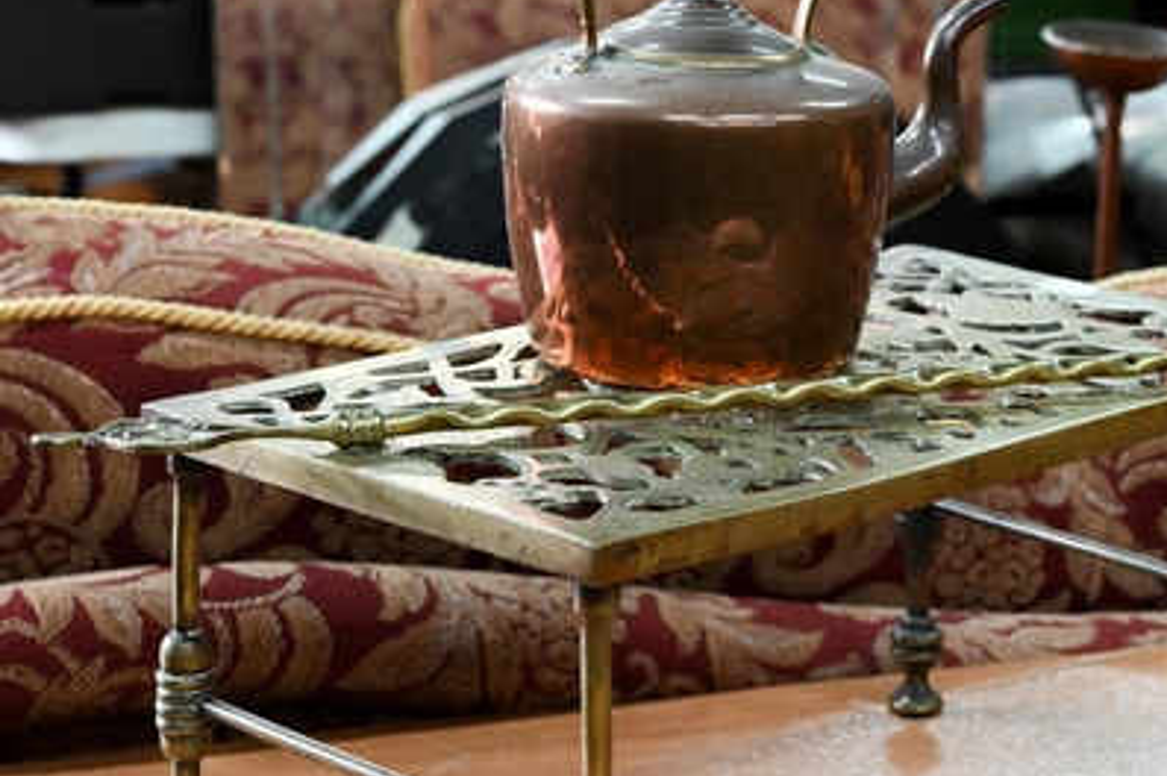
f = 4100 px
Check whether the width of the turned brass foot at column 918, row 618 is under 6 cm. yes
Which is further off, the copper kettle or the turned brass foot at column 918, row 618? the turned brass foot
